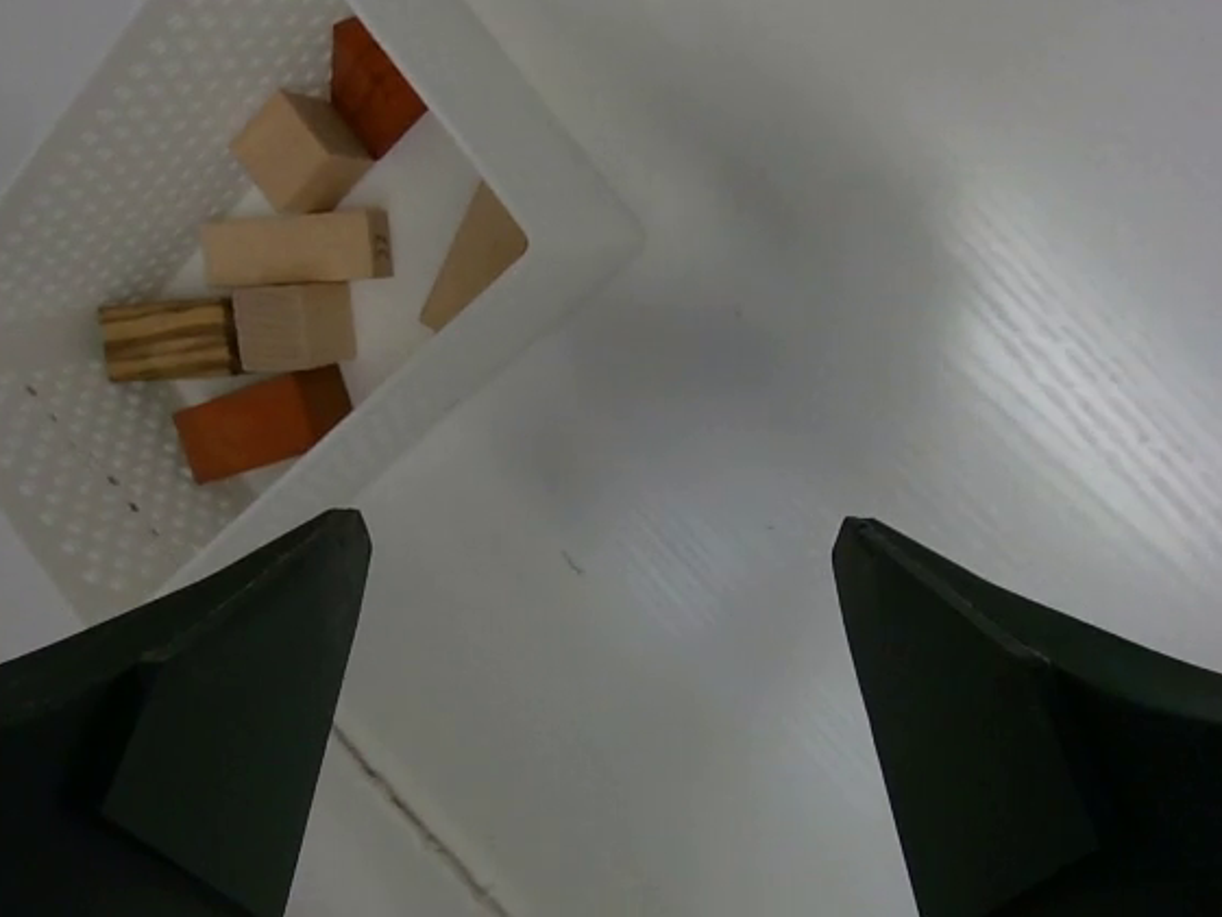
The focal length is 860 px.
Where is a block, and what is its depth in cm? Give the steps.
Position in the image: (288, 323)
Edges: (237, 333), (354, 320)
Span in the image = sqrt((354 - 237)^2 + (333 - 320)^2) = 118 px
True span ≈ 4.2 cm
Depth = focal length * true span / span in the image = 860 * 4.2 / 118 = 30.6 cm
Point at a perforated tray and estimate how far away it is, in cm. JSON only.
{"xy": [51, 423], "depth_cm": 30.0}
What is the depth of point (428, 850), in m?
0.37
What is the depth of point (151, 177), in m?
0.28
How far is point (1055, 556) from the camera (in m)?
0.27
